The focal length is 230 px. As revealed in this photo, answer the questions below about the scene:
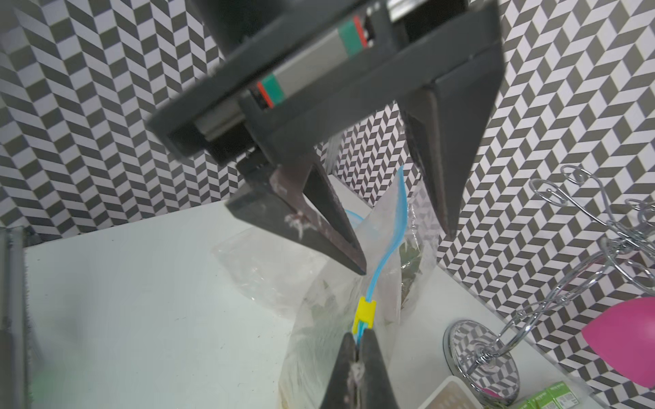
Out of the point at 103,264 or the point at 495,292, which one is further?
the point at 495,292

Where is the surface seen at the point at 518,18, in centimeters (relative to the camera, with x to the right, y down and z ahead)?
(31.2, -31.8, 40.2)

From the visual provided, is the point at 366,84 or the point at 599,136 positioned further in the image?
the point at 599,136

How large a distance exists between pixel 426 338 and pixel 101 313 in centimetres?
56.4

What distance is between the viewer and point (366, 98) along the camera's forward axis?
0.202 ft

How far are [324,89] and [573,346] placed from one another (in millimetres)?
707

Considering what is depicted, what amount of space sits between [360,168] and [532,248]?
0.48 meters

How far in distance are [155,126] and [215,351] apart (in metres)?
0.39

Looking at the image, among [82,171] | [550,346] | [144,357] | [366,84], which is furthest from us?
[550,346]

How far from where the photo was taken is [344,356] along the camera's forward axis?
0.07 m

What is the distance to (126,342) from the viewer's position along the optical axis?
0.33 metres

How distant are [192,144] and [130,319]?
43.6 centimetres

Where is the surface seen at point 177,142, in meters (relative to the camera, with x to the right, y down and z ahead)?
(-0.048, -0.019, 0.067)

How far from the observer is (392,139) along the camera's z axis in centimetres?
65.3

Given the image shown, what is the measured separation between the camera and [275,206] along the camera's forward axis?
0.275ft

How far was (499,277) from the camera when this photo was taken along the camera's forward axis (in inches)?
21.47

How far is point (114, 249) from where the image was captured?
1.398ft

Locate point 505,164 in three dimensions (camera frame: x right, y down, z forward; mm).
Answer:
(344, -92, 477)

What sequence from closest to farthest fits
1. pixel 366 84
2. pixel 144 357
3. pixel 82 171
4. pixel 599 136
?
pixel 366 84 < pixel 144 357 < pixel 599 136 < pixel 82 171

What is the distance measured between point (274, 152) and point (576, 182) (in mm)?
557

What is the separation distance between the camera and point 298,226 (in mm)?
93

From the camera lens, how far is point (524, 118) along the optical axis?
1.426 ft
